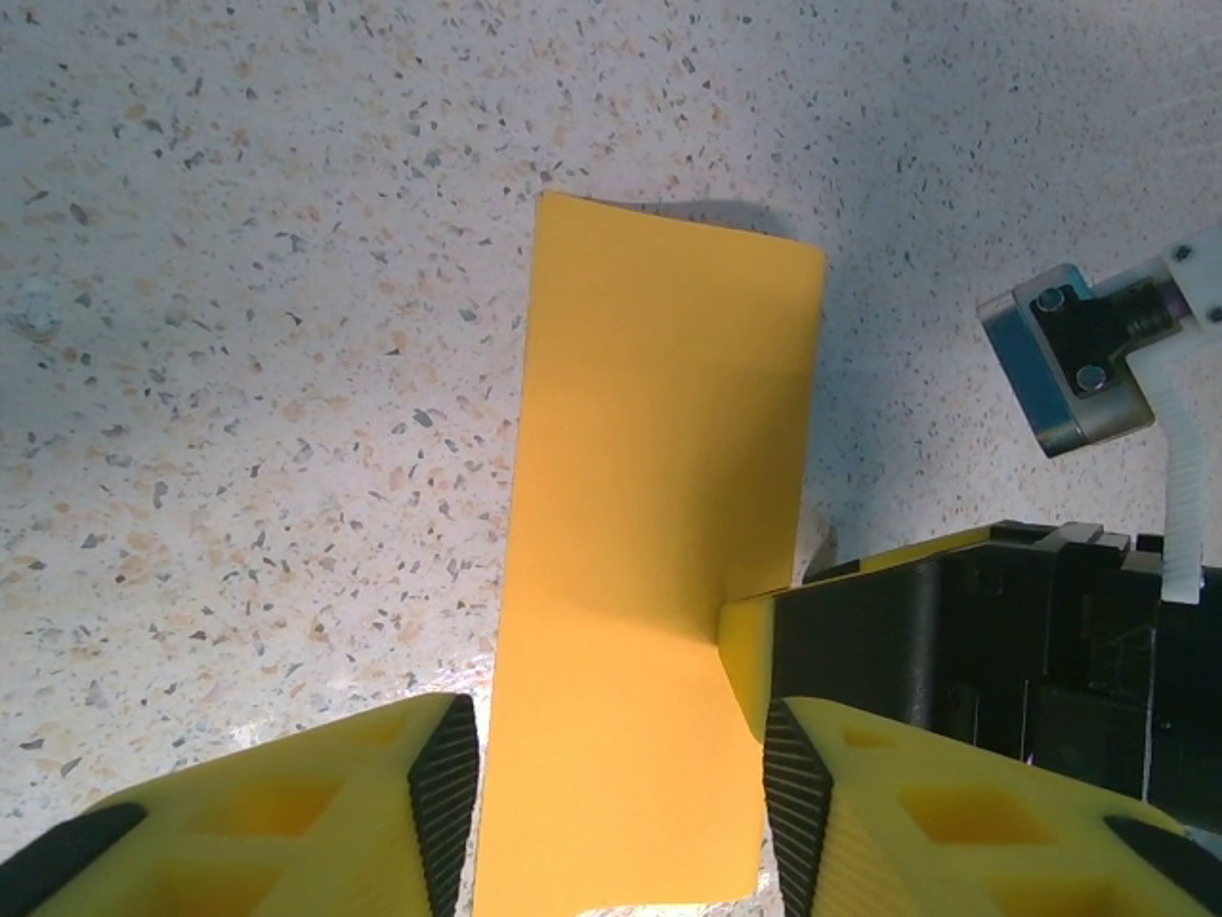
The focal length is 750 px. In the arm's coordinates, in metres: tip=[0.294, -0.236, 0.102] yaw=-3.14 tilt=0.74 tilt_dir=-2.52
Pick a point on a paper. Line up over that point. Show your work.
Paper: at (650, 554)
Going straight down, the gripper lands at: (379, 586)
Offset right in the picture ≈ 0.076 m
Offset up in the picture ≈ -0.001 m
Picture right, in the arm's axes = (cos(yaw), sin(yaw)) = (cos(-3.14), sin(-3.14)) = (-1.000, -0.002)
Picture up, in the arm's axes = (-sin(yaw), cos(yaw)) = (0.002, -1.000)
Move = offset right * picture right + offset up * picture up = 0.076 * (-1.000, -0.002) + (-0.001) * (0.002, -1.000) = (-0.076, 0.001) m
New position = tip + move = (0.294, -0.236) + (-0.076, 0.001) = (0.218, -0.235) m
Distance to move = sqrt((-0.076)^2 + 0.001^2) = 0.076 m
Lined up to begin with (within 0.02 m)? 0.076 >= 0.02, so no
